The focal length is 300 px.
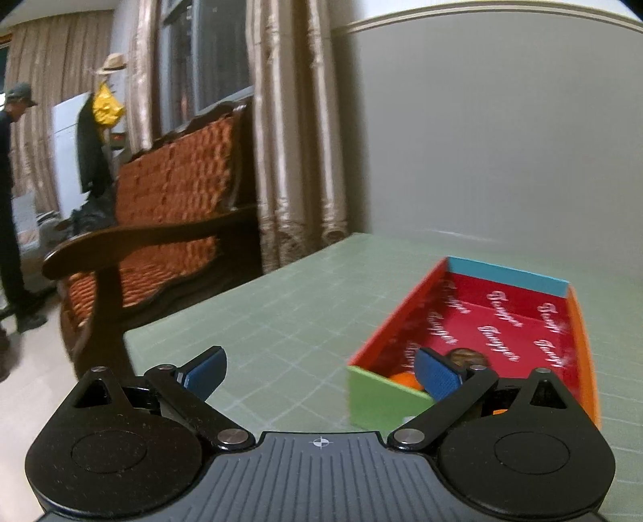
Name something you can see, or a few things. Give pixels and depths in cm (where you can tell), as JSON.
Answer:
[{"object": "dark fruit", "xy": [468, 356], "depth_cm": 22.1}, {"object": "box", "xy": [386, 395], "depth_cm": 17.0}, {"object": "person", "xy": [5, 194]}]

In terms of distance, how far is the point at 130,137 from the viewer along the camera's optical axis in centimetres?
162.6

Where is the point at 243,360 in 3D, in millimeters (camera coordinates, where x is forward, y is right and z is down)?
(281, -76, 83)

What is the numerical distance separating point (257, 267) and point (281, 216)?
189 millimetres

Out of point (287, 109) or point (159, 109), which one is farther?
point (159, 109)

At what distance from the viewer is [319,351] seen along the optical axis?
0.965 ft

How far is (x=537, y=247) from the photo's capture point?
49.4cm

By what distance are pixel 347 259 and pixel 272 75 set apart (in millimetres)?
472

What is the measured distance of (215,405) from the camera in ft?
0.732

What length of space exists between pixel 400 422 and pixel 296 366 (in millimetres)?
125

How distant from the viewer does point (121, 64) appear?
1.453 metres

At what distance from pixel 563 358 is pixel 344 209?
593mm

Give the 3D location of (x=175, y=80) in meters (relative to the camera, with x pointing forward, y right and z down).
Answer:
(1.497, -0.963, -1.289)

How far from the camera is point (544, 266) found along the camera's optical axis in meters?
0.464

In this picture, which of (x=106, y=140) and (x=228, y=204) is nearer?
(x=228, y=204)

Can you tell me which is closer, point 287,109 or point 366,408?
point 366,408

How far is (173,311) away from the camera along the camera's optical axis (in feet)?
2.302

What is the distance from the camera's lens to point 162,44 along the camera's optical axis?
1367 millimetres
